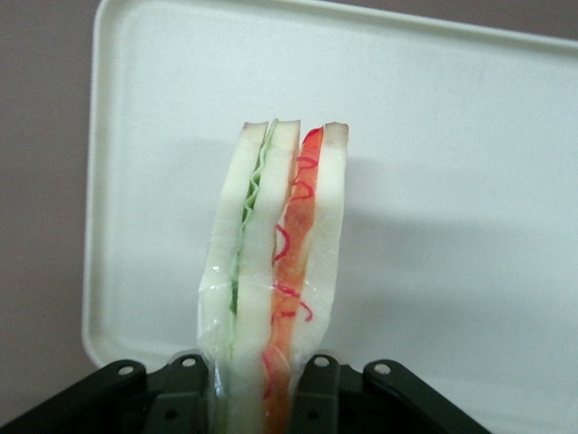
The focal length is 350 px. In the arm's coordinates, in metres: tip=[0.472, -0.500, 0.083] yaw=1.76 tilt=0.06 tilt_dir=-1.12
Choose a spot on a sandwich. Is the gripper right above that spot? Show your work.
Sandwich: at (275, 272)
Where the gripper would land: (265, 334)
Gap right in the picture ≈ 0.009 m
Gap up in the picture ≈ 0.041 m
Picture right, in the arm's axes = (cos(yaw), sin(yaw)) = (cos(1.76), sin(1.76)) = (-0.188, 0.982)
Picture up, in the arm's axes = (-sin(yaw), cos(yaw)) = (-0.982, -0.188)
Move = gap right × picture right + gap up × picture up = 0.009 × (-0.188, 0.982) + 0.041 × (-0.982, -0.188) = (-0.042, 0.001) m
New position = tip + move = (0.472, -0.500) + (-0.042, 0.001) = (0.430, -0.499) m
Distance to move = √((-0.042)² + 0.001²) = 0.042 m
Lined up (within 0.02 m)? 0.042 ≥ 0.02, so no
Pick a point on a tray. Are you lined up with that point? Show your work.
Tray: at (452, 136)
Where the gripper would land: (265, 334)
Gap right in the picture ≈ 0.109 m
Gap up in the picture ≈ 0.092 m
Picture right, in the arm's axes = (cos(yaw), sin(yaw)) = (cos(1.76), sin(1.76)) = (-0.188, 0.982)
Picture up, in the arm's axes = (-sin(yaw), cos(yaw)) = (-0.982, -0.188)
Move = gap right × picture right + gap up × picture up = 0.109 × (-0.188, 0.982) + 0.092 × (-0.982, -0.188) = (-0.111, 0.090) m
New position = tip + move = (0.472, -0.500) + (-0.111, 0.090) = (0.361, -0.410) m
Distance to move = √((-0.111)² + 0.090²) = 0.143 m
Lined up (within 0.02 m)? 0.143 ≥ 0.02, so no
